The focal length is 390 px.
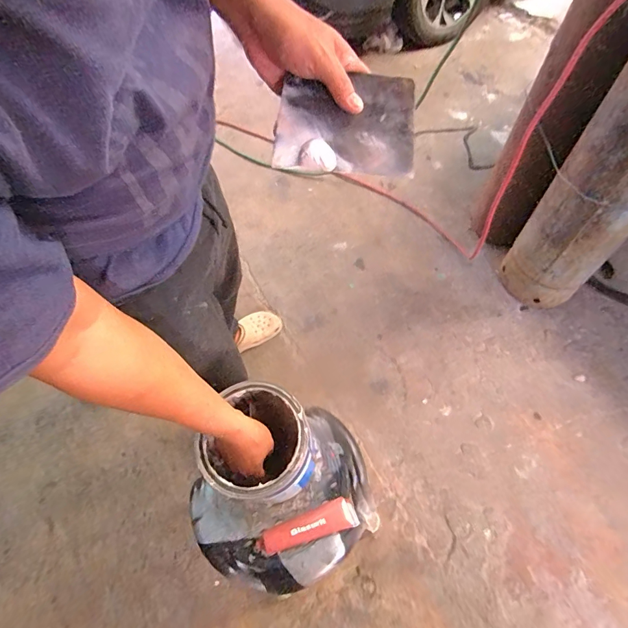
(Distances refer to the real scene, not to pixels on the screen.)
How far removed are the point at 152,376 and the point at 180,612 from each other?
920 millimetres

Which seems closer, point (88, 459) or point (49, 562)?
point (49, 562)

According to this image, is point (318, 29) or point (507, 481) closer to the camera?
point (318, 29)

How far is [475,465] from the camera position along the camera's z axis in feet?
3.681

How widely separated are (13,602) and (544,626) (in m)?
1.347

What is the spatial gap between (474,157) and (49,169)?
1.920m

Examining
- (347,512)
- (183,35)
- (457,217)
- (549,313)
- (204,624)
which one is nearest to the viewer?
(183,35)

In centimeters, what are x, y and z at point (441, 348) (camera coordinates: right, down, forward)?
(43.4, 11.6, 132.0)

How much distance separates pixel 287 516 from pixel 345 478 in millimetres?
121

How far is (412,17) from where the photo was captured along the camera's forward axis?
6.959ft

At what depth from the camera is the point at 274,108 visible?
81.99 inches

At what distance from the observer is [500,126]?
1.932 meters

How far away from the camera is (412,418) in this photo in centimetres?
119.4

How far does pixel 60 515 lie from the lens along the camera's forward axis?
43.93 inches

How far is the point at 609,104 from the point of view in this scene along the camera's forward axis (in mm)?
918

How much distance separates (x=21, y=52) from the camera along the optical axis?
0.623 ft

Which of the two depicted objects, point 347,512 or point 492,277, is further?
point 492,277

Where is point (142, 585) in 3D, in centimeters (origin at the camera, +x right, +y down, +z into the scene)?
(-45.0, 71.2, 101.7)

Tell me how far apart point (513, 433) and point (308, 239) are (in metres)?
1.012

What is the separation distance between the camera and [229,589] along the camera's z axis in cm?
99.4

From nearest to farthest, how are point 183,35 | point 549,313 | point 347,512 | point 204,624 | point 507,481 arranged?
point 183,35 → point 347,512 → point 204,624 → point 507,481 → point 549,313

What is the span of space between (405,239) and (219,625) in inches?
54.26

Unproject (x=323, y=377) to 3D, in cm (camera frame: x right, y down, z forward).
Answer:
(3.1, 21.3, 129.4)
